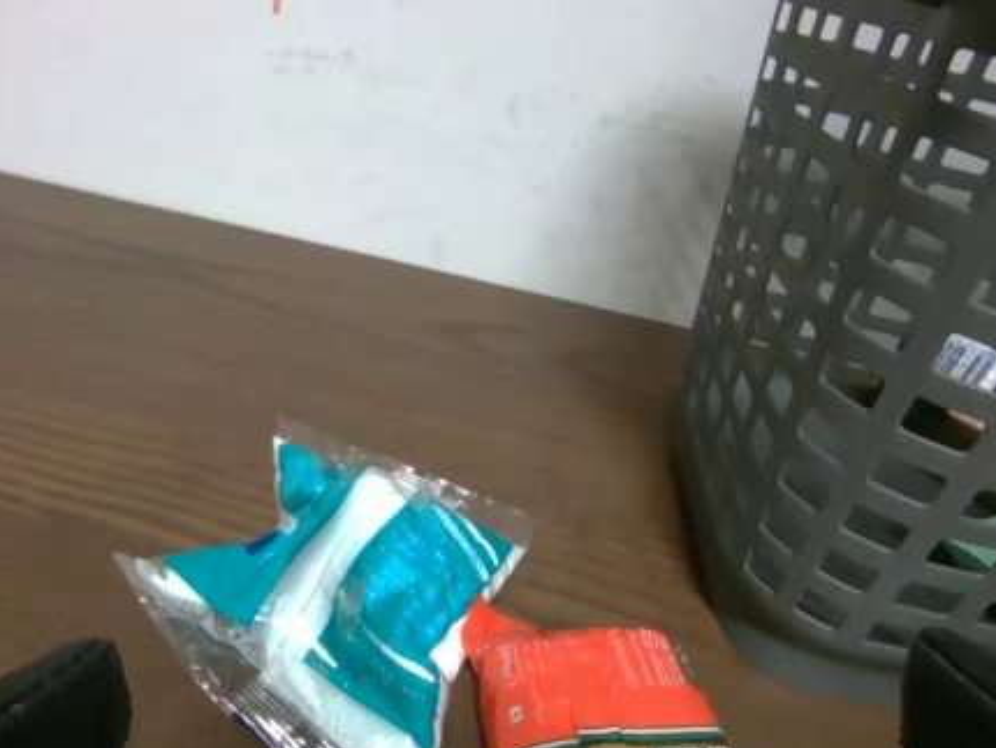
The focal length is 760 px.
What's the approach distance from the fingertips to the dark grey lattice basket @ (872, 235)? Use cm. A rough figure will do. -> 16 cm
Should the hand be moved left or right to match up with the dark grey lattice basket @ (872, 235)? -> right
